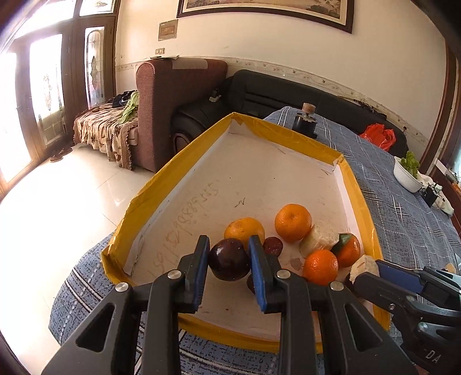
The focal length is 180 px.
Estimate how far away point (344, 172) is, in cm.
26.5
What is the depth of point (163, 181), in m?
0.157
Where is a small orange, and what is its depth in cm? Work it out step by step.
Location: (241, 229)
Edge pixels: (229, 223), (263, 239)
Apparent span = sqrt((263 - 229)^2 + (239 - 223)^2) = 38 px
Actual span: about 3.1 cm
Distance = focal length * actual span / apparent span = 180 * 3.1 / 38 = 14.7 cm
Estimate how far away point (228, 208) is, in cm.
19.0
